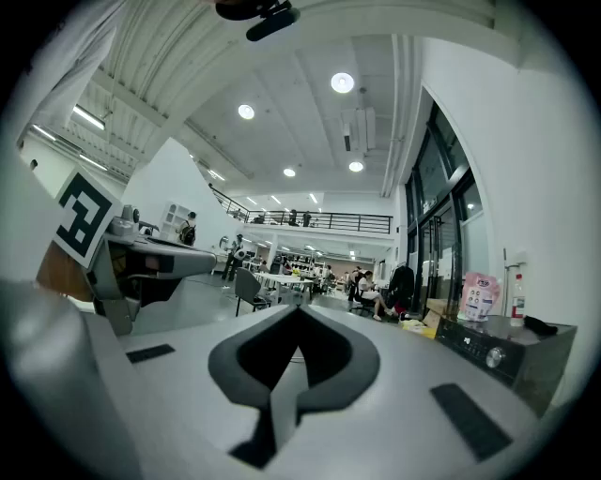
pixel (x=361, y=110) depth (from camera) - 9.2 feet
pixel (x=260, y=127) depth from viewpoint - 13.3 feet
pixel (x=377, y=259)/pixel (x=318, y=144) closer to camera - pixel (x=318, y=144)
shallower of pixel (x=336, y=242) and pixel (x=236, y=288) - pixel (x=236, y=288)
